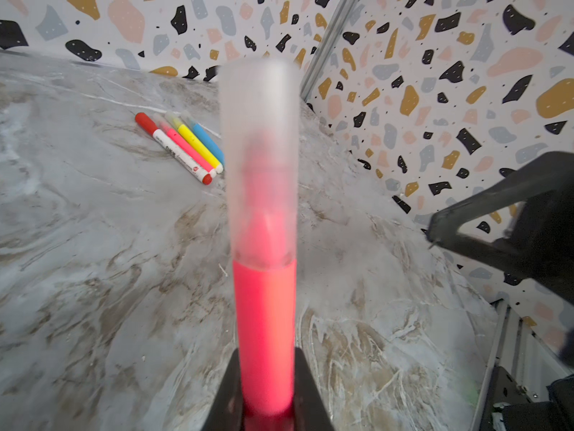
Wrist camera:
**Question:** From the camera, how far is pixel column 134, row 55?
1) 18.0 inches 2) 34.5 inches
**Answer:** 1)

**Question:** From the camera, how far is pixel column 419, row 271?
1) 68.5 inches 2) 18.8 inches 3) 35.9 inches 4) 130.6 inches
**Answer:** 2)

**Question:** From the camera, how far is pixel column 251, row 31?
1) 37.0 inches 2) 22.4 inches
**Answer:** 2)

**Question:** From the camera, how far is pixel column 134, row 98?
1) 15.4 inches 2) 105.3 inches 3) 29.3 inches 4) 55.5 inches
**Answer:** 1)

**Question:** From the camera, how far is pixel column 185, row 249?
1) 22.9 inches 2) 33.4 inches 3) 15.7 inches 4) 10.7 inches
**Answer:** 4)

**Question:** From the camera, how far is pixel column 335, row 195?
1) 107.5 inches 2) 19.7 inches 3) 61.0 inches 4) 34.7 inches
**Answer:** 2)

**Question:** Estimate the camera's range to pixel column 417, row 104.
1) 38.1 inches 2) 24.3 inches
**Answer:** 2)

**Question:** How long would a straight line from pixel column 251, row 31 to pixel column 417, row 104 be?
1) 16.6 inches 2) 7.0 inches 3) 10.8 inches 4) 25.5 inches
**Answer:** 1)

